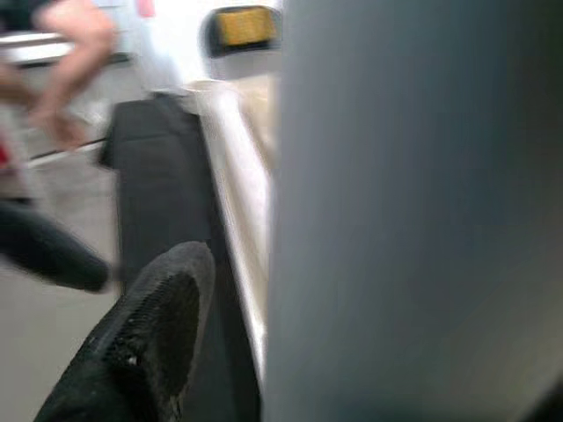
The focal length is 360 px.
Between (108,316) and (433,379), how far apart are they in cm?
6.5

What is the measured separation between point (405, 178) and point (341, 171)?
0.082 ft

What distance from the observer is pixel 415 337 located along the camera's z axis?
0.063 meters

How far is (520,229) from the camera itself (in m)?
0.047

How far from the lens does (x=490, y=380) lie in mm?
69

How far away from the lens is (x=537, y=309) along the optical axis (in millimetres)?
60

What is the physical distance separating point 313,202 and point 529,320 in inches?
1.68

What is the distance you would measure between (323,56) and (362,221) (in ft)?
0.100

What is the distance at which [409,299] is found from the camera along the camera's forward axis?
0.064 m

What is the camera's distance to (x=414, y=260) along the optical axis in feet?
0.209

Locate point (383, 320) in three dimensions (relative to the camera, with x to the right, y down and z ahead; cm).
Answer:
(1.9, 2.2, 6.7)

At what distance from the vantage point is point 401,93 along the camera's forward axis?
0.232 ft

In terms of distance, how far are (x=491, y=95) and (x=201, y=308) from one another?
72 millimetres

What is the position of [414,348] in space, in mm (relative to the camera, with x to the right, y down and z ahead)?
(24, 26, 64)

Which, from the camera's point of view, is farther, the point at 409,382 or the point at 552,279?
the point at 409,382

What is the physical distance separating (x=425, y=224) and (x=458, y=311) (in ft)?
0.083

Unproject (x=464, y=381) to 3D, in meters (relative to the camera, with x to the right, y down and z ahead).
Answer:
(0.036, 0.034, 0.070)

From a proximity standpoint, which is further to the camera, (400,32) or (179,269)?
(179,269)

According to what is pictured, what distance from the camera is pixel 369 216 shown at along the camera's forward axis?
2.82 inches

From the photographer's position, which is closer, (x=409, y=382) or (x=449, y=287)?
(x=449, y=287)

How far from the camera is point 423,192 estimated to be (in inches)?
3.13
